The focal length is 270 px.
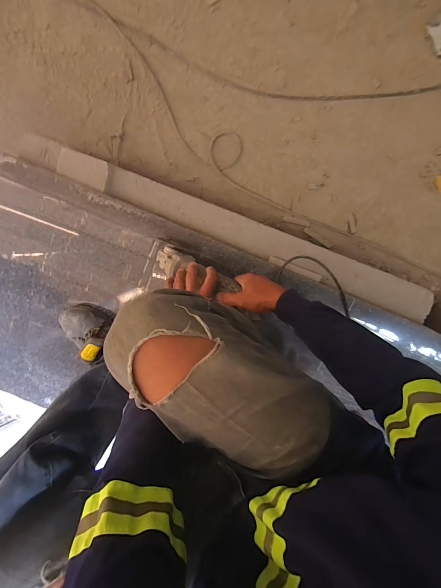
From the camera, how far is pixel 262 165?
803 mm

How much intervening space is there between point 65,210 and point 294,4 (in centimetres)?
83.2

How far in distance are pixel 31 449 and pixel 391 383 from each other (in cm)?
49.0

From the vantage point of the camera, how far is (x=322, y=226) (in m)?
0.822

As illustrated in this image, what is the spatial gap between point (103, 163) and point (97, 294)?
340 mm

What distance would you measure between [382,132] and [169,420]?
3.043 ft

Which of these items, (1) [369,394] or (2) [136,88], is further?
(2) [136,88]

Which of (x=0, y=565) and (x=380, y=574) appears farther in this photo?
(x=0, y=565)

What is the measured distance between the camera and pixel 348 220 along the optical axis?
81.4cm

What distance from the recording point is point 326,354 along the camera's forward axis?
1.432 ft

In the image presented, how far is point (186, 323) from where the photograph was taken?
0.305 meters

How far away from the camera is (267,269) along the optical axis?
0.674 meters

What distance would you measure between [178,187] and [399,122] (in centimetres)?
67.5

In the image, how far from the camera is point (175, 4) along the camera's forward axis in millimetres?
747

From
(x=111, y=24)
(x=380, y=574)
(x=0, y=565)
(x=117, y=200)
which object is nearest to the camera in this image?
(x=380, y=574)

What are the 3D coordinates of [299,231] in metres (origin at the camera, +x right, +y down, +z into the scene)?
(0.249, -0.197, 0.838)

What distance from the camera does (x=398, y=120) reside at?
769mm

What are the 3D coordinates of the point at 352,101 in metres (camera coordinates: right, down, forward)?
(0.378, -0.550, 0.755)

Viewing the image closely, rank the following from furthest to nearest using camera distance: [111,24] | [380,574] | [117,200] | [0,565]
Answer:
[111,24] > [117,200] > [0,565] > [380,574]

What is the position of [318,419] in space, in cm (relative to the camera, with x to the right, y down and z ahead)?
(12.7, 16.2, 35.1)

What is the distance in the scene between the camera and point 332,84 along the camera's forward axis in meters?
0.751

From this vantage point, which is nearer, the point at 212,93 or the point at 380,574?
the point at 380,574

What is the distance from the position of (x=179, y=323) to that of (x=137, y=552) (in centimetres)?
22.2
